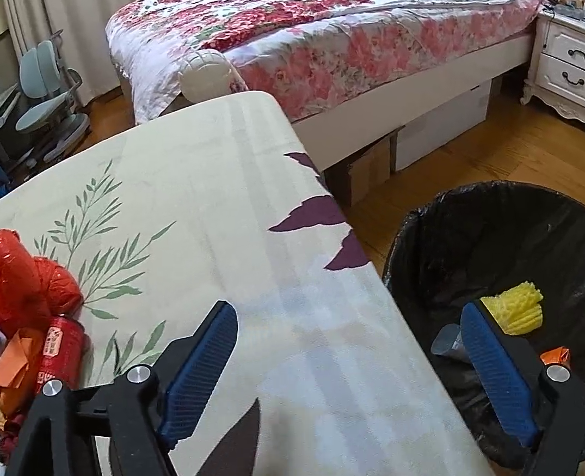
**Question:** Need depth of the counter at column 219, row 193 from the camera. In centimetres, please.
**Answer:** 24.1

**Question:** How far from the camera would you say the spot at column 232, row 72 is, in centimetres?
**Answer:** 53.1

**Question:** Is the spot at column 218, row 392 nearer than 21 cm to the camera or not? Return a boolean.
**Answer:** True

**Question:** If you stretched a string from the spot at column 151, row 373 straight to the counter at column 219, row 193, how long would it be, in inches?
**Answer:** 7.0

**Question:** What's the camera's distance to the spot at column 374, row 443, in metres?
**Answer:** 0.122

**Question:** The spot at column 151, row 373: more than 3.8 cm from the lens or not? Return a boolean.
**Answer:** True

